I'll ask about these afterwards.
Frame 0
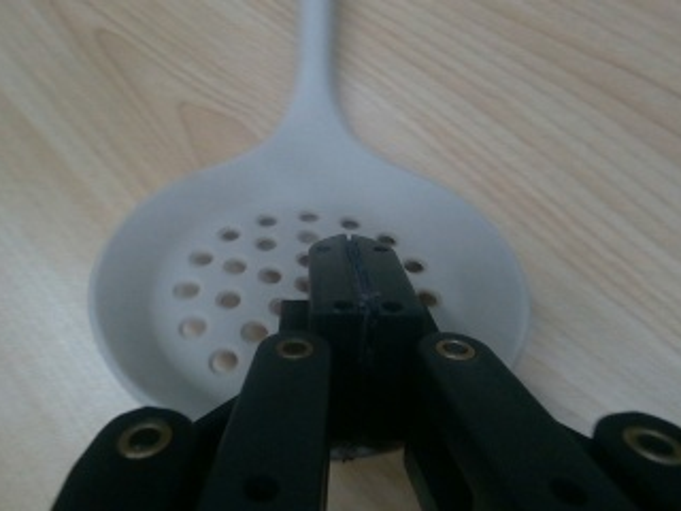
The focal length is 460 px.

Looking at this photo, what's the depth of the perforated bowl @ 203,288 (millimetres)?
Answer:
126 mm
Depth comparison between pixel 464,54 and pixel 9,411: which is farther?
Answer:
pixel 464,54
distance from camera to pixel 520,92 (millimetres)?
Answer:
176 mm
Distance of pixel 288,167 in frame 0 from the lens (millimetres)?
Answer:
161 mm
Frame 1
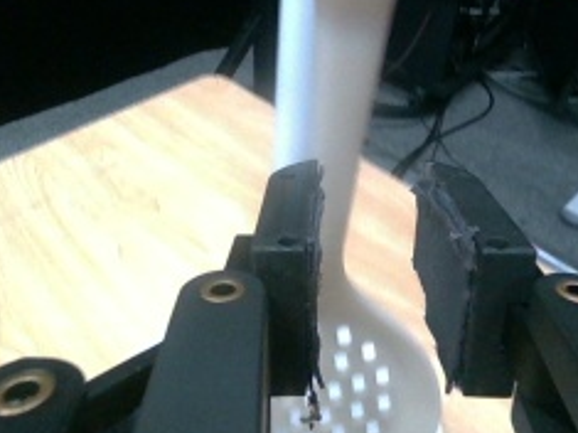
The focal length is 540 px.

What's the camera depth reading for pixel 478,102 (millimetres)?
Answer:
1820 mm
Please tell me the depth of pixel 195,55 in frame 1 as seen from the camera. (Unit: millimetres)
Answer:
1693 mm
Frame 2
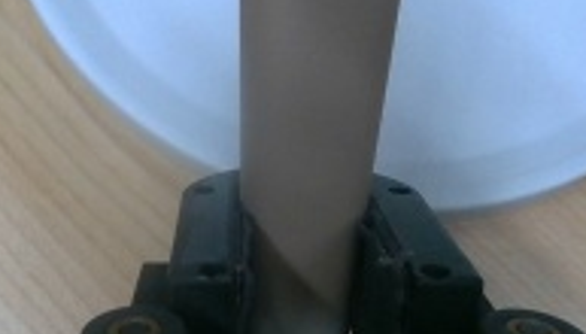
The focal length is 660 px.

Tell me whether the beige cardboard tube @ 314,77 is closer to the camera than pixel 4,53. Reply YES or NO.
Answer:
YES
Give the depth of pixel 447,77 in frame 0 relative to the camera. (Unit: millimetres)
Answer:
178 mm
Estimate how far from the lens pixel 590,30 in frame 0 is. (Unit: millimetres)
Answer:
188 mm
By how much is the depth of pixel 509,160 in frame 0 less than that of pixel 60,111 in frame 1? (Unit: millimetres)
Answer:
1384 mm
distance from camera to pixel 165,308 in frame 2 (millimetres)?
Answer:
77 mm
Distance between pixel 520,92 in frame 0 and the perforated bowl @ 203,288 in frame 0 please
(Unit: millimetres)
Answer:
134 mm
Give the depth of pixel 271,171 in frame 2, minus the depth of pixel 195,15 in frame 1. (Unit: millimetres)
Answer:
-1549 mm
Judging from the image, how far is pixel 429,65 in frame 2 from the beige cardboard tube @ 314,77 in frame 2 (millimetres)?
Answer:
104 mm
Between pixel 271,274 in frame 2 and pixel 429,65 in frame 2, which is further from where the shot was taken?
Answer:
pixel 429,65 in frame 2
